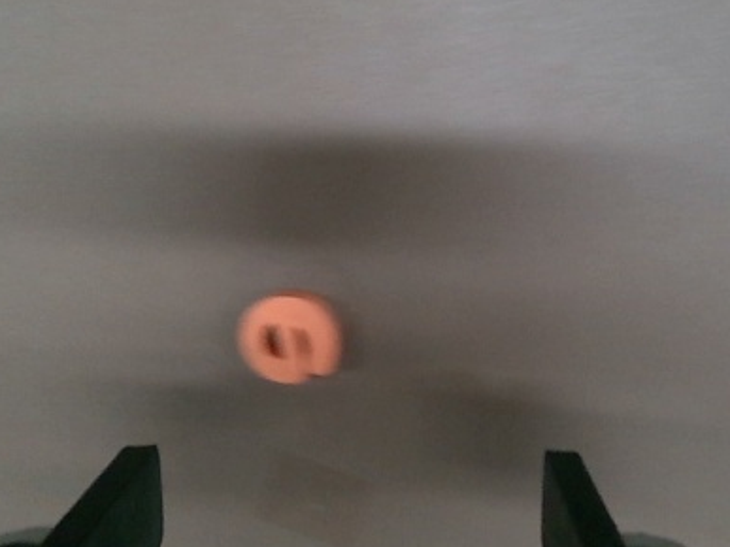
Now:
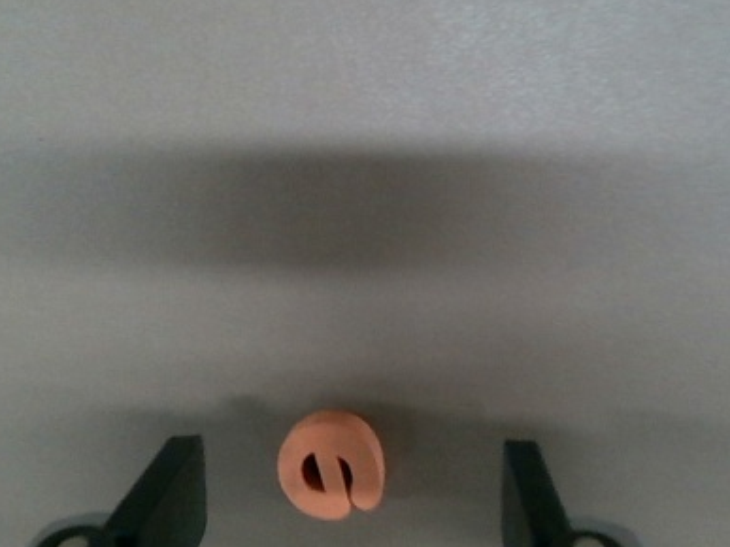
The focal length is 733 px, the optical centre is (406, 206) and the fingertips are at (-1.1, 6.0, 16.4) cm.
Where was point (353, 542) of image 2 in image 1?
[308, 404]
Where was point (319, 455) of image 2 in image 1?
[278, 324]
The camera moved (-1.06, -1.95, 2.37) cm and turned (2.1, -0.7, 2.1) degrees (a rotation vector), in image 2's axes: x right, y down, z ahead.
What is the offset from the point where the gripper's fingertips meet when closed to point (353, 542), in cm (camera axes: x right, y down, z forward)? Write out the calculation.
Match in image 1: (308, 404)
Lens distortion: small
Corrected for the turn = (308, 404) rotated by (-2.1, 0.7, -2.1) degrees = (324, 436)
Disparity in y = 436 - 542 = -106 px
Pixels from centre = 436 - 206 = 230 px
Depth = (focal length × move down - pixels from centre × move ahead) / disparity = (733 × (-1.95) - 230 × 2.37) / (-106) = (-1429.35 - 545.1) / (-106) = -1974.45 / (-106) = 18.6 cm
Right of the camera = (x - centre x) × depth / focal length = (353 - 406) × 18.6 / 733 = -1.3 cm
Down from the camera = (y - centre y) × depth / focal length = (542 - 206) × 18.6 / 733 = 8.5 cm
Offset = (right, down, depth) - fingertips = (-1.3, 8.5, 18.6) - (-1.1, 6.0, 16.4) = (-0.2, 2.5, 2.2) cm
Is that point where the fingertips would close? no
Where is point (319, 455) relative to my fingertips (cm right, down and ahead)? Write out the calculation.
Match in image 1: (278, 324)
Lens distortion: small
Corrected for the turn = (278, 324) rotated by (-2.1, 0.7, -2.1) degrees = (291, 356)
Disparity in y = 356 - 455 = -99 px
Pixels from centre = 356 - 206 = 150 px
Depth = (focal length × move down - pixels from centre × move ahead) / disparity = (733 × (-1.95) - 150 × 2.37) / (-99) = (-1429.35 - 355.5) / (-99) = -1784.85 / (-99) = 18.0 cm
Right of the camera = (x - centre x) × depth / focal length = (319 - 406) × 18.0 / 733 = -2.1 cm
Down from the camera = (y - centre y) × depth / focal length = (455 - 206) × 18.0 / 733 = 6.1 cm
Offset = (right, down, depth) - fingertips = (-2.1, 6.1, 18.0) - (-1.1, 6.0, 16.4) = (-1.0, 0.1, 1.6) cm
Is that point where the fingertips would close? no
